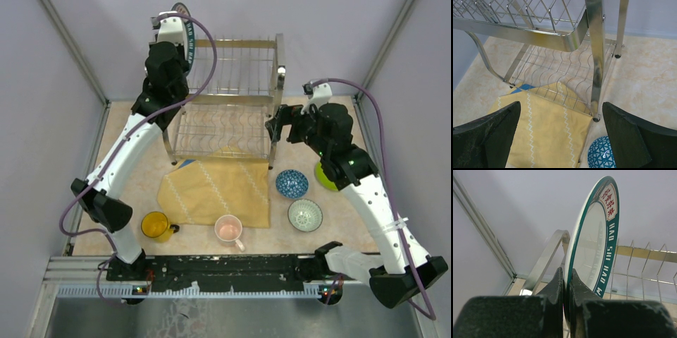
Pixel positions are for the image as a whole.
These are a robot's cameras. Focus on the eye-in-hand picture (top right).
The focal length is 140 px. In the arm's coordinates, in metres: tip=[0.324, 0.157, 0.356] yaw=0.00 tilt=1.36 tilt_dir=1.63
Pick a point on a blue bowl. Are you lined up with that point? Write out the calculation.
Blue bowl: pixel (601, 155)
Where the gripper would land if lowered vertically: (587, 138)
Offset right in the picture ~ 0.038 m
Offset up in the picture ~ -0.051 m
Picture right, in the arm's axes = (cos(yaw), sin(yaw)) = (cos(0.00), sin(0.00)) = (1.000, 0.000)
Picture up, in the arm's axes = (-sin(yaw), cos(yaw)) = (0.000, 1.000)
Move = offset right * picture right + offset up * picture up = 0.038 * (1.000, 0.000) + (-0.051) * (0.000, 1.000) = (0.038, -0.051) m
Target = tip + move = (0.324, 0.157) + (0.038, -0.051) = (0.362, 0.106) m
Distance to move = sqrt(0.038**2 + (-0.051)**2) = 0.064 m
Lined up (within 0.02 m)? 0.064 >= 0.02, so no
